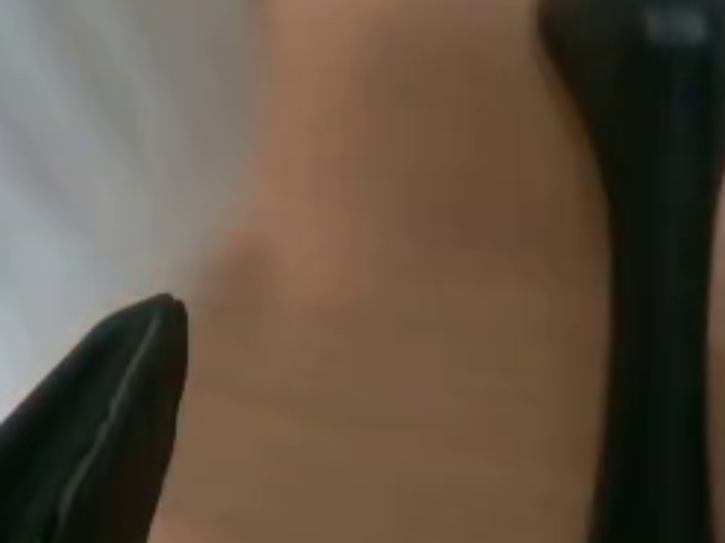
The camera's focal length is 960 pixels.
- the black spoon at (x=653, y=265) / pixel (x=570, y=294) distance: 1.5cm
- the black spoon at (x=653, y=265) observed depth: 16.1cm
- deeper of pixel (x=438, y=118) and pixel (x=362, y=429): pixel (x=438, y=118)
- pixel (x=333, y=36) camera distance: 19.9cm
